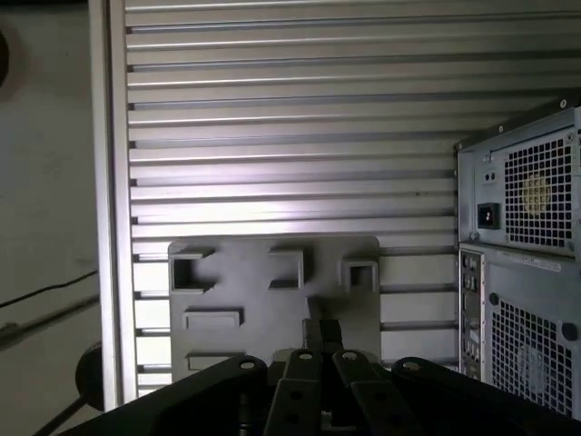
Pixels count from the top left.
The image puts the spot at pixel (234, 166) at a depth of 373 mm.
The camera sees the spot at pixel (178, 160) at a depth of 375 mm.
The distance between the camera and the spot at pixel (11, 93) comes out to 1183 mm.
The estimated distance from the spot at pixel (538, 413) to the spot at pixel (402, 180) is 306 mm.
The spot at pixel (402, 180) and the spot at pixel (538, 413) differ in depth, and the closer of them is the spot at pixel (538, 413).
Looking through the camera, the spot at pixel (261, 109) is about 371 mm away.
